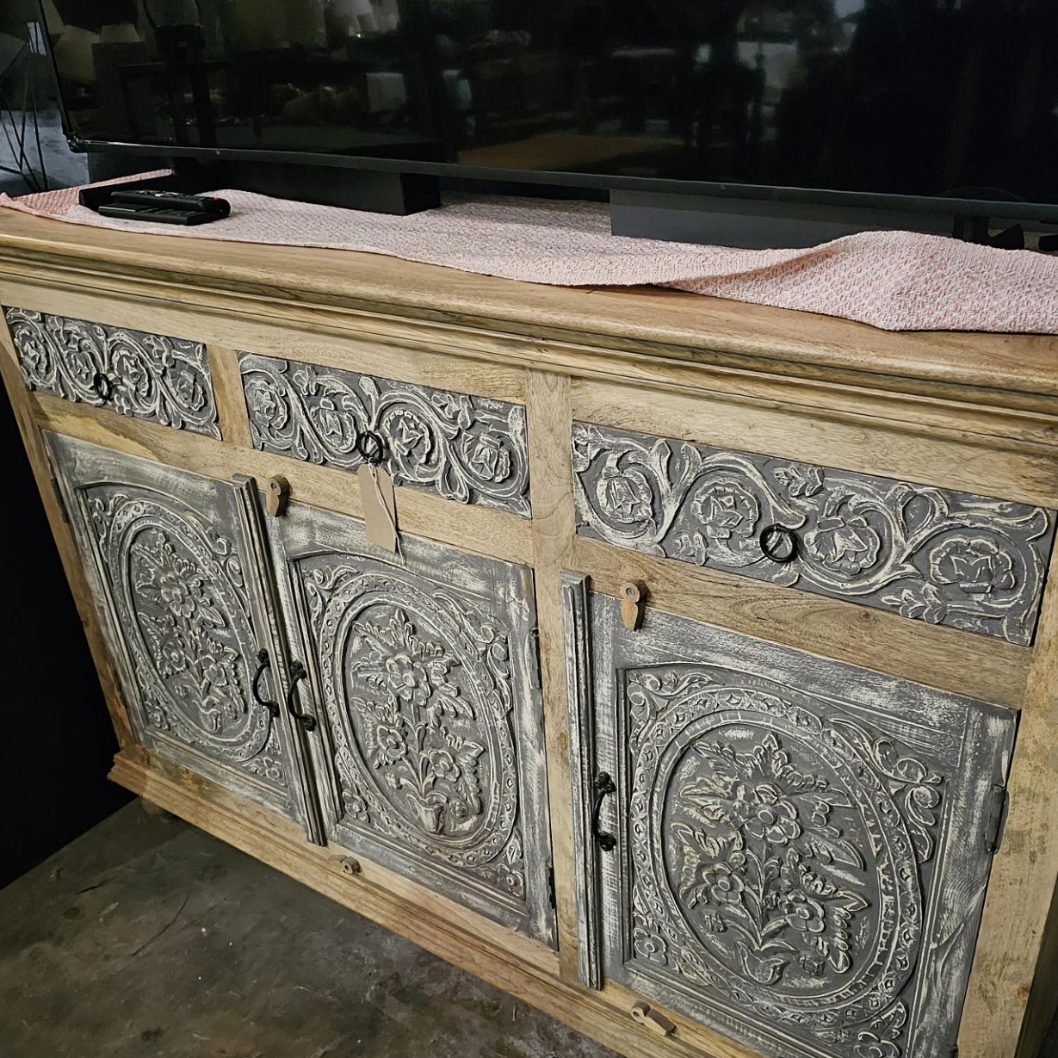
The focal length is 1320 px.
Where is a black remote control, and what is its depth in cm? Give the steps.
Location: (154, 204)
Edge pixels: (81, 197), (228, 212)
Span in the image = sqrt((228 - 81)**2 + (212 - 197)**2) = 148 px
True span ~ 16.3 cm
Depth = focal length * true span / span in the image = 1320 * 16.3 / 148 = 145.4 cm
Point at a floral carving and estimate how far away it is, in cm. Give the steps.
Location: (825, 524)
Edge pixels: (577, 475), (1043, 581)
Span in the image = sqrt((1043 - 577)**2 + (581 - 475)**2) = 478 px
True span ~ 38.4 cm
Depth = focal length * true span / span in the image = 1320 * 38.4 / 478 = 106.0 cm
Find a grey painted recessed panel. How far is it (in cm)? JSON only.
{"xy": [790, 850], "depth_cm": 122.6}
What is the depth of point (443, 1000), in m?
1.66
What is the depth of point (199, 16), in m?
1.47
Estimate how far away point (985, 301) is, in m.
0.98
